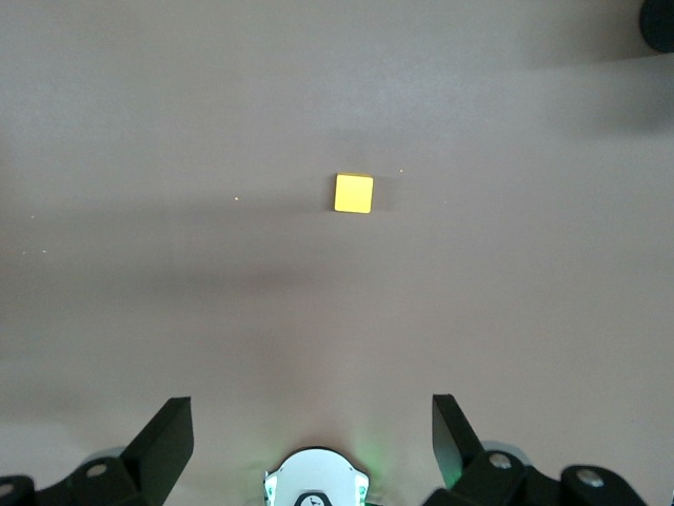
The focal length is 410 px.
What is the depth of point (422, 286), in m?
0.65
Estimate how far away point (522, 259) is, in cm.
64.1
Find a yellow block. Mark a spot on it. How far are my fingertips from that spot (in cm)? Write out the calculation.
Where the fingertips would meet: at (312, 403), depth ≈ 16.4 cm
Yellow block: at (354, 187), depth ≈ 56.6 cm
Forward = object depth − fingertip depth = 56.6 − 16.4 = 40.2 cm
Right of the fingertips ≈ 3.1 cm
Down from the fingertips ≈ -15.3 cm
Straight-line distance = √(forward² + right² + down²) = √(40.2² + 3.1² + (-15.3)²) = 43.1 cm
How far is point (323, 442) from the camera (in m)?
0.74
